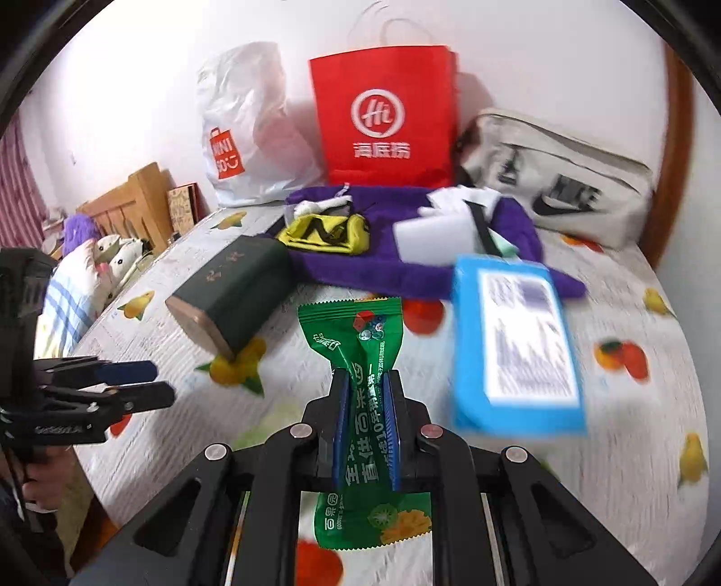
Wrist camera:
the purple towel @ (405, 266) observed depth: 26cm
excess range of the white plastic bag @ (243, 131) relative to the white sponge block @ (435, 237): 9cm
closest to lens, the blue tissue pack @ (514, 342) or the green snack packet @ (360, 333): The green snack packet
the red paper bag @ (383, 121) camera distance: 37cm
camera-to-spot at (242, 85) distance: 32cm
